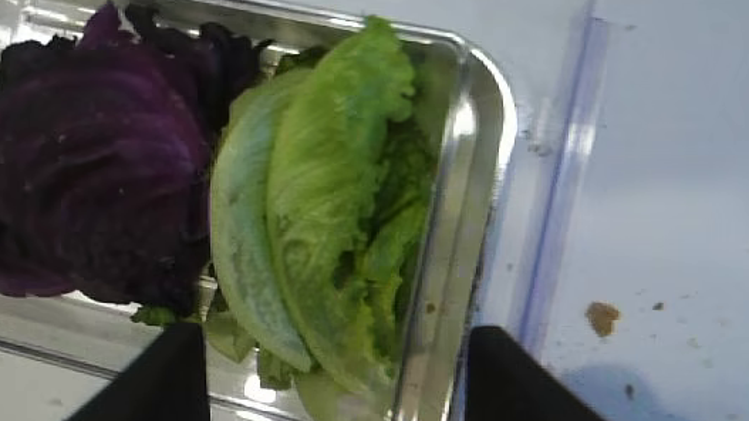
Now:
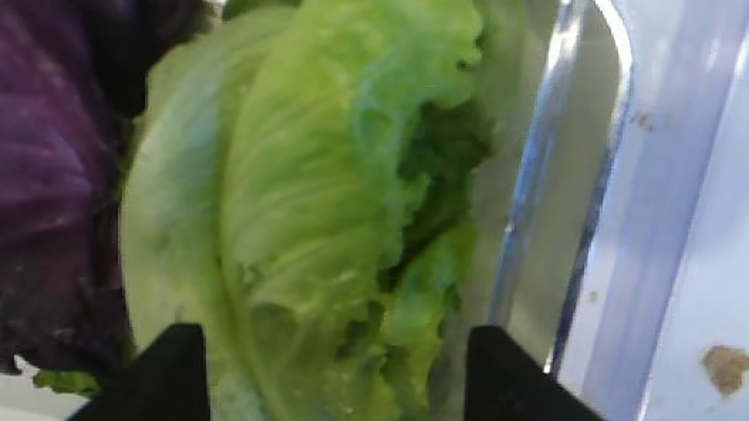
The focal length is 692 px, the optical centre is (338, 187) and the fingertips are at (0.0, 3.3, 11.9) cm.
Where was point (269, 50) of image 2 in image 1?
[299, 90]
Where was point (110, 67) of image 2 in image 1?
[206, 103]
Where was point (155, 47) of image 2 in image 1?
[232, 93]
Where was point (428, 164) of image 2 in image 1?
[396, 165]
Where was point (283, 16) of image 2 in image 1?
[307, 72]
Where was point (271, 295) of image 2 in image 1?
[295, 234]
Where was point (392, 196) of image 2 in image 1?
[366, 168]
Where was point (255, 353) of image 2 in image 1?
[283, 276]
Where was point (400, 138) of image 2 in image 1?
[370, 135]
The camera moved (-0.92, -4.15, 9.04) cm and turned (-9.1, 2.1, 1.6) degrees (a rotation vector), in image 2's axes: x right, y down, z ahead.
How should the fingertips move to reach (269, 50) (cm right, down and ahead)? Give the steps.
Match in image 1: (299, 90)
Lens distortion: small
Without the rotation = (299, 90) rotated by (9.1, -2.1, -1.6) degrees = (267, -25)
Parallax in y = -25 − 50 = -75 px
Pixels from centre = -25 − 187 = -212 px
Depth = (focal length × move down − pixels from centre × move ahead) / parallax = (692 × (-4.15) − (-212) × 9.04) / (-75) = (-2871.8 − (-1916.48)) / (-75) = -955.32 / (-75) = 12.7 cm
Right of the camera = (x − centre x) × depth / focal length = (269 − 338) × 12.7 / 692 = -1.3 cm
Down from the camera = (y − centre y) × depth / focal length = (50 − 187) × 12.7 / 692 = -2.5 cm
Offset = (right, down, depth) − fingertips = (-1.3, -2.5, 12.7) − (0.0, 3.3, 11.9) = (-1.3, -5.8, 0.8) cm
If I closed now, would that point be between the fingertips? no
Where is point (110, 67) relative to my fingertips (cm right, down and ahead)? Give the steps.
Match in image 1: (206, 103)
Lens distortion: small
Without the rotation = (206, 103) rotated by (9.1, -2.1, -1.6) degrees = (171, -9)
Parallax in y = -9 − 67 = -76 px
Pixels from centre = -9 − 187 = -196 px
Depth = (focal length × move down − pixels from centre × move ahead) / parallax = (692 × (-4.15) − (-196) × 9.04) / (-76) = (-2871.8 − (-1771.84)) / (-76) = -1099.96 / (-76) = 14.5 cm
Right of the camera = (x − centre x) × depth / focal length = (110 − 338) × 14.5 / 692 = -4.8 cm
Down from the camera = (y − centre y) × depth / focal length = (67 − 187) × 14.5 / 692 = -2.5 cm
Offset = (right, down, depth) − fingertips = (-4.8, -2.5, 14.5) − (0.0, 3.3, 11.9) = (-4.8, -5.8, 2.6) cm
If I closed now, would that point be between the fingertips? no
